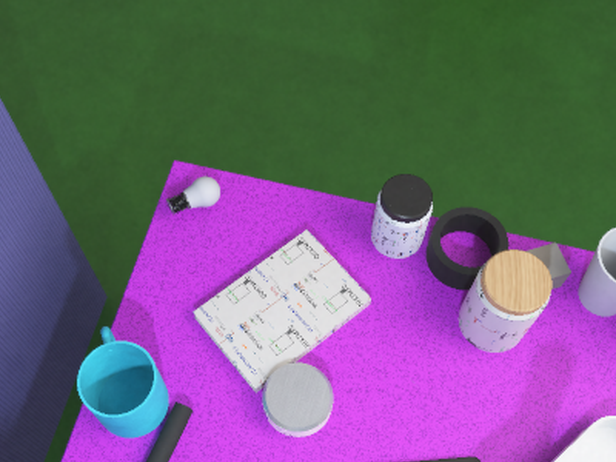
Prompt: 50cm — is the jar at pixel 401,216 closer than that to the camera?
Response: no

Prompt: what's the real distance the jar at pixel 401,216 to the spot at 581,299
In centimeters, please. Tell me briefly.
Response: 27.2cm

Prompt: Can you tell how far the book at pixel 282,308 is from the camera? In centimeters, please. Tell me briefly.
Response: Close to 100.8cm.

Prompt: Can you tell if the spot at 254,413 is more than 150cm away from the camera?
Response: no

Prompt: At what distance from the camera does the spot at 598,276 appear? In centimeters, please. Tell me briefly.
Response: About 95.9cm.

Prompt: Tell me the distance from the viewpoint to the spot at 581,299. In centimeters, please. Tell me briefly.
Response: Close to 103.6cm.

